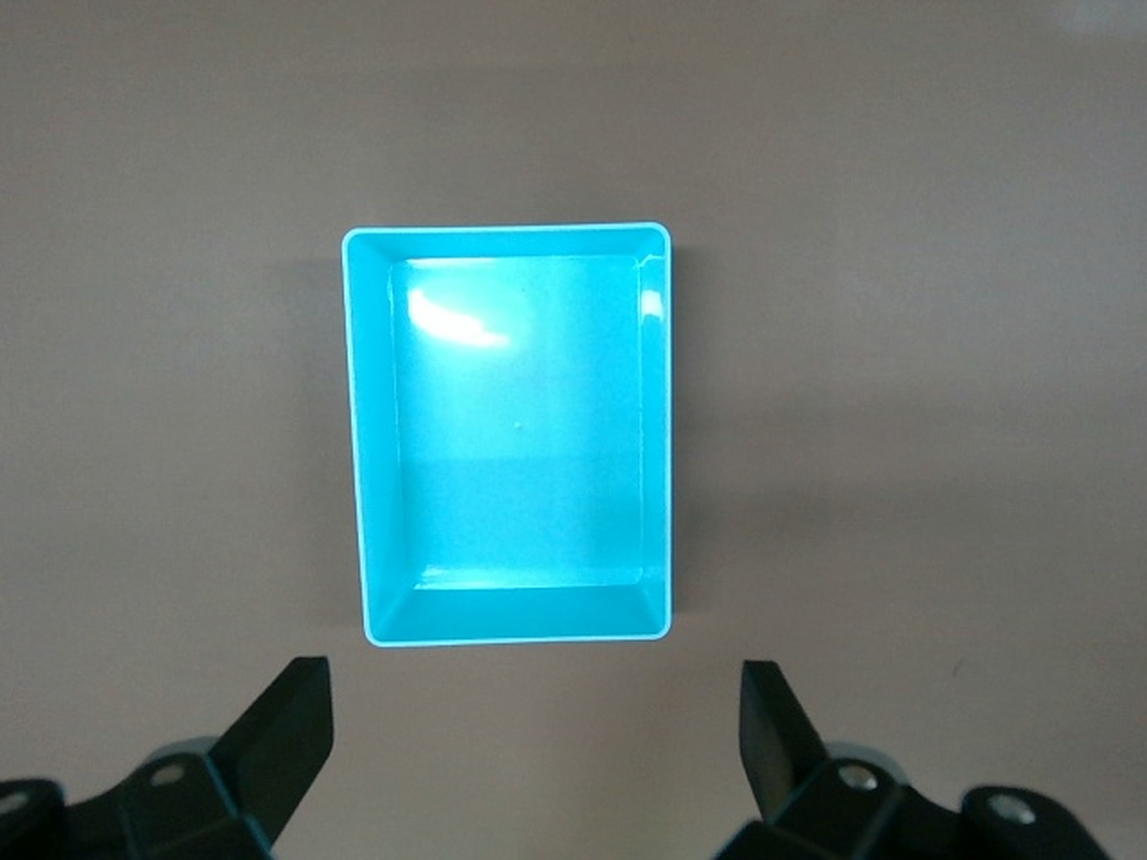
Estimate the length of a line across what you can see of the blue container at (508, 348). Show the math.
True span ≈ 24.6 cm
Opposite edges: (354, 437), (669, 432)
Apparent span = √((669 - 354)² + (437 - 432)²) = 315 px
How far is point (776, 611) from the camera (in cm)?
65.7
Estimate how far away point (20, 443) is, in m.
0.612
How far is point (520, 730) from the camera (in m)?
0.663
